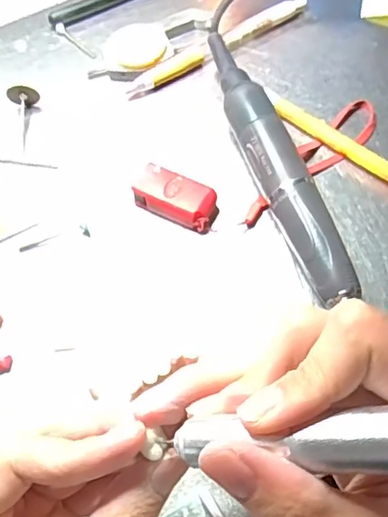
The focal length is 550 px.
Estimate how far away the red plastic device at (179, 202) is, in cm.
30.3
